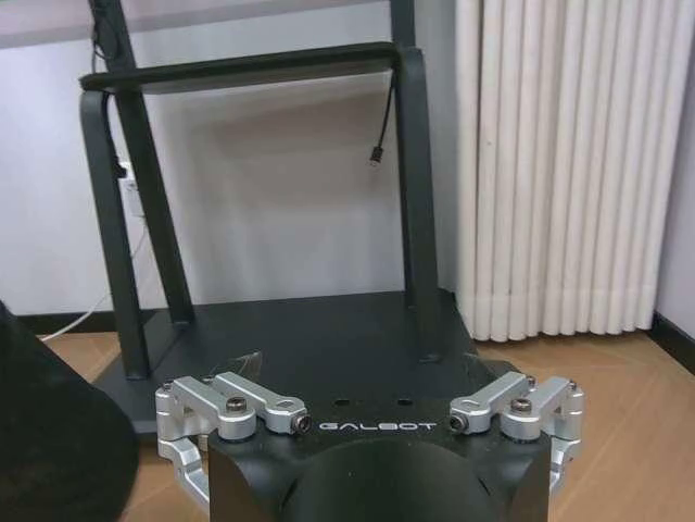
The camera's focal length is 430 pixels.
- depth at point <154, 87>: 0.693 m
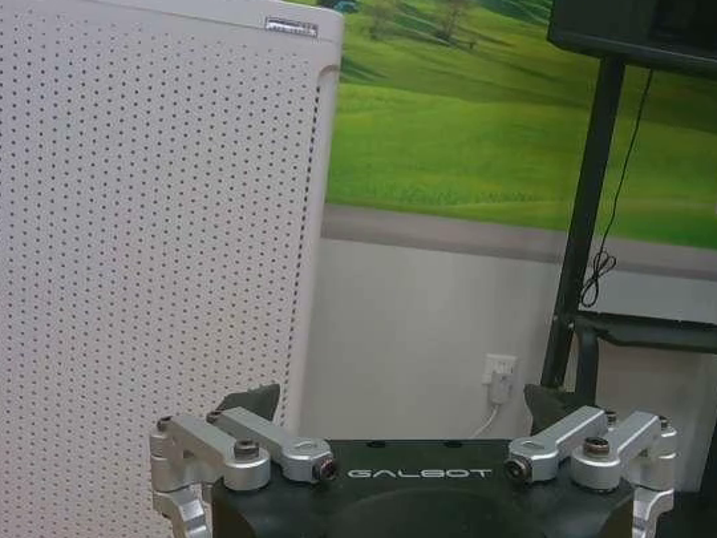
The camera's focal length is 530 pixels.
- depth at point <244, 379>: 0.790 m
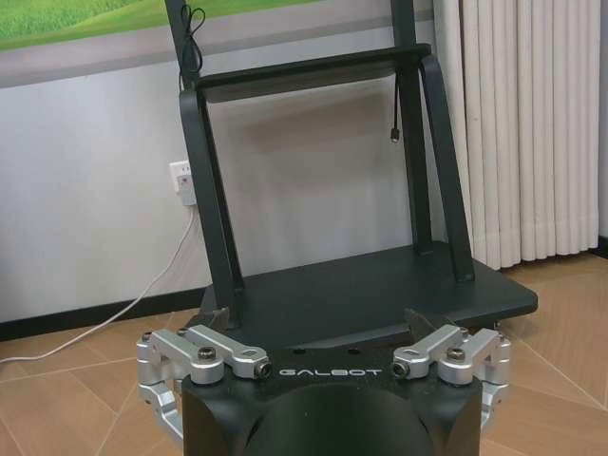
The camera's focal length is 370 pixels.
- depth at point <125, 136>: 1.005 m
